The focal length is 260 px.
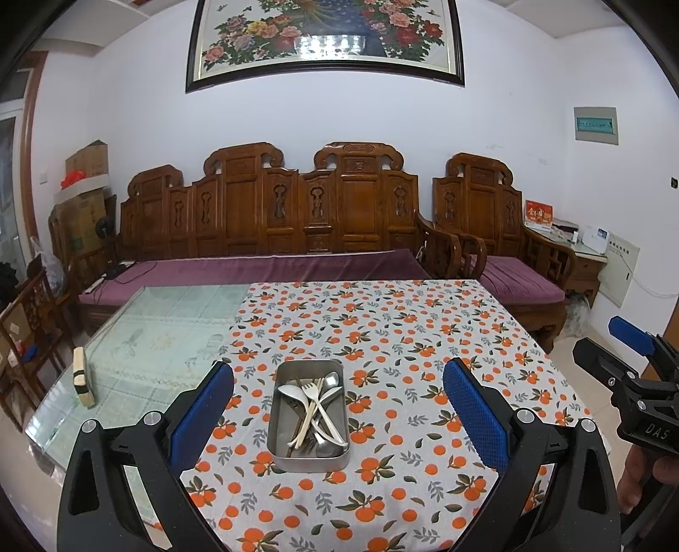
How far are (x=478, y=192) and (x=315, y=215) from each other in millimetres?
1061

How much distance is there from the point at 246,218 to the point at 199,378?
1.174 m

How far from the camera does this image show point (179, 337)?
617 mm

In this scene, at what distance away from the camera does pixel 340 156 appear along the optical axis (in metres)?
1.384

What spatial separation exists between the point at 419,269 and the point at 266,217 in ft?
3.014

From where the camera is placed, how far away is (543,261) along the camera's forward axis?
124.2 cm

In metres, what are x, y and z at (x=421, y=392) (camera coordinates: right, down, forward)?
(0.164, 0.206, 0.472)

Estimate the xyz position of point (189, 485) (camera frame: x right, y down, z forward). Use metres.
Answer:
(-0.236, 0.310, 0.272)

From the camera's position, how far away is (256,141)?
134.9 centimetres

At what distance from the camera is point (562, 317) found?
1.060m

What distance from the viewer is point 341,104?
1.268 metres

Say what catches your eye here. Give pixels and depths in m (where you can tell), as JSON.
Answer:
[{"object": "rectangular metal tray", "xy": [281, 442], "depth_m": 0.374}, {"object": "carved wooden sofa", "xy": [296, 221], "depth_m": 1.475}, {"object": "orange-print tablecloth", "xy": [424, 340], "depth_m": 0.621}, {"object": "small yellow block", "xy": [80, 378]}, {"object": "green cloth", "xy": [169, 331], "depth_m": 0.639}, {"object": "armchair", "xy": [509, 255], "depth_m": 1.506}]

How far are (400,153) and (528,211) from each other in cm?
102.2

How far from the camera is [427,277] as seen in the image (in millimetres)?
1222

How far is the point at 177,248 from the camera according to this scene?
4.874 feet

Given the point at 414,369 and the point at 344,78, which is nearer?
the point at 414,369

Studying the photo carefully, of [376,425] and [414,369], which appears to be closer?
[376,425]

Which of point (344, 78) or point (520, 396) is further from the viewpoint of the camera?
point (344, 78)
